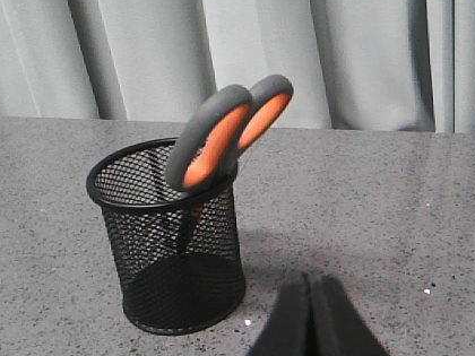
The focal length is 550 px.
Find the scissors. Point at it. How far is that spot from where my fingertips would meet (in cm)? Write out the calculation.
Where the fingertips would meet: pixel (315, 322), depth ≈ 11.7 cm
Scissors: pixel (233, 119), depth ≈ 25.3 cm
Ahead = object depth - fingertip depth = 25.3 - 11.7 = 13.6 cm
Right of the fingertips ≈ -3.7 cm
Down from the fingertips ≈ -5.6 cm
Total distance = √(ahead² + right² + down²) = √(13.6² + (-3.7)² + (-5.6)²) = 15.2 cm
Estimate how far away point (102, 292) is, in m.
0.379
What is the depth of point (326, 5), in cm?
58.7
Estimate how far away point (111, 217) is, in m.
0.306
